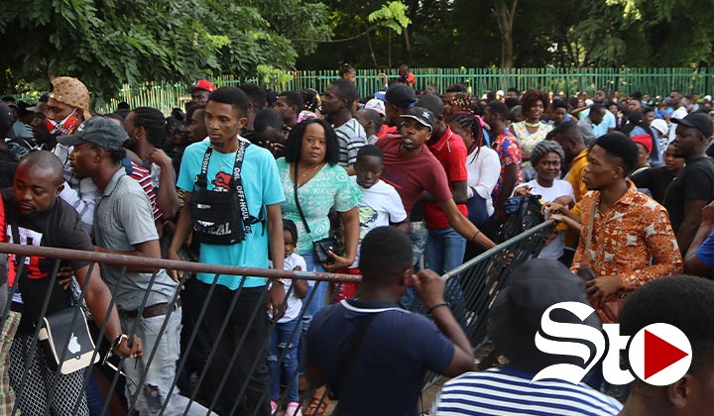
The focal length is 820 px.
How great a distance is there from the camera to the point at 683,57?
36812 millimetres

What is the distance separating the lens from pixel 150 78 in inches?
432

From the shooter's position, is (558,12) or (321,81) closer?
(321,81)

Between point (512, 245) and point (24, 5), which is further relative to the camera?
point (24, 5)

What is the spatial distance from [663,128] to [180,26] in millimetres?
8657

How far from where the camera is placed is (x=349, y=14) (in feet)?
133

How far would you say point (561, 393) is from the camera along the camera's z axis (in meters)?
2.35

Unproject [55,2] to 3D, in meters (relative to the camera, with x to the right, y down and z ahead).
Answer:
(-3.45, -2.35, 9.36)

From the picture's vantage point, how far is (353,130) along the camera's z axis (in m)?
7.33

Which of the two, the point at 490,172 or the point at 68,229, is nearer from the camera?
the point at 68,229

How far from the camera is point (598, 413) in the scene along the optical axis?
2.33 meters

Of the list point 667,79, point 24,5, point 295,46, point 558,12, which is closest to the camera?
point 24,5

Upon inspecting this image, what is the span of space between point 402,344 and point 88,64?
8.16 metres

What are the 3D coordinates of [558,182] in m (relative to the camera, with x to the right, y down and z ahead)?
(1.62, -0.20, 6.58)

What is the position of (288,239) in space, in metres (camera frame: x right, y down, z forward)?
(-0.46, 0.21, 5.46)

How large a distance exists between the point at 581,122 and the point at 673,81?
964 inches

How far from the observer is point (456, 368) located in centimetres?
317

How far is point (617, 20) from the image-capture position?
35.7 metres

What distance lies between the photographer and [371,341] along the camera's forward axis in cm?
313

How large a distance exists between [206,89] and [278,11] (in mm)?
14706

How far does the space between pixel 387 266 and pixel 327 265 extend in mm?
2338

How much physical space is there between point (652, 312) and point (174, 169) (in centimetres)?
440

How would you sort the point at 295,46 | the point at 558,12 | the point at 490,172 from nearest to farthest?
the point at 490,172, the point at 295,46, the point at 558,12
